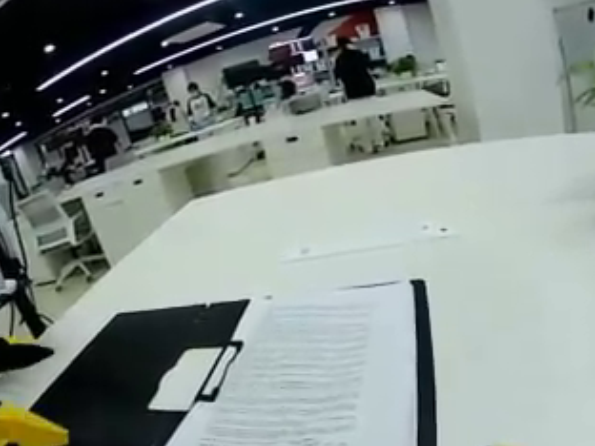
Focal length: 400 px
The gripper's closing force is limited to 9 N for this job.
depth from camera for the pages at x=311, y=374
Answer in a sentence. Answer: Its depth is about 0.36 metres.
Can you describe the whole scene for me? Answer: This is a tilted view across a white table in a bright, open office. An open black folder with papers lies in the foreground, and several people are among white desks in the background. Long strip lights run across a dark ceiling.
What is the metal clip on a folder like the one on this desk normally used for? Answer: It is used to hold loose sheets of paper in place.
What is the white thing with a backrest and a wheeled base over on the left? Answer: It is an office chair.
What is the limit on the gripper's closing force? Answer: 9 N
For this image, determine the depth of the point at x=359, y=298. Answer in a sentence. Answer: The camera is 0.47 metres from the point at x=359, y=298.
